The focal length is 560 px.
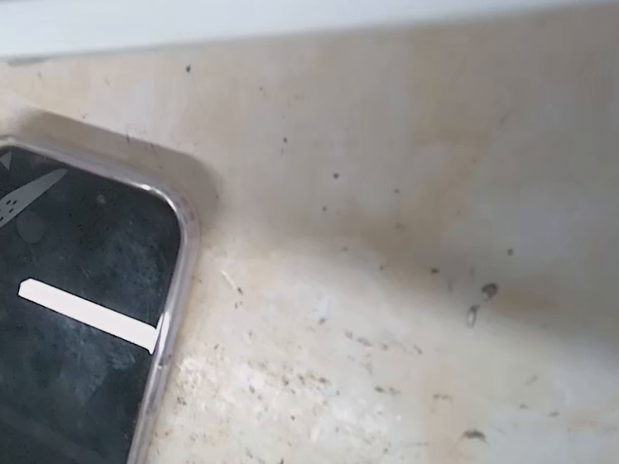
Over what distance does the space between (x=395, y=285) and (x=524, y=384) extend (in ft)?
0.116

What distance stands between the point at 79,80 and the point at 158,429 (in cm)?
10.4

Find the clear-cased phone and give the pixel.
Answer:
[69, 367]

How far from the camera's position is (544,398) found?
158mm

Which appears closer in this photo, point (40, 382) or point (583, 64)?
point (583, 64)

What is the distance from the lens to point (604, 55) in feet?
0.464

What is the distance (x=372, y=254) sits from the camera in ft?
0.504

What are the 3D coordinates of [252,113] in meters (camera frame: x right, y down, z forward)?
(-0.016, -0.029, 0.149)

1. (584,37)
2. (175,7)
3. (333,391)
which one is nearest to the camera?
(175,7)

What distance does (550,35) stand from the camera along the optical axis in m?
0.141

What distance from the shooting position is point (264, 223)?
0.508 ft

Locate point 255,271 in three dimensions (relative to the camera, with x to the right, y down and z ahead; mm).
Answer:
(-16, 10, 158)

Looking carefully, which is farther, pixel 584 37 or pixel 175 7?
pixel 584 37

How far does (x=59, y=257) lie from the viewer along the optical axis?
15.6 cm

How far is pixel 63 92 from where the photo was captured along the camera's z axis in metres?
0.154

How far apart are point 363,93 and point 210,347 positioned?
78 mm

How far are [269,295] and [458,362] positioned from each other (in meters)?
0.048

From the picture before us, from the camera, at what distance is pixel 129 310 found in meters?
0.156
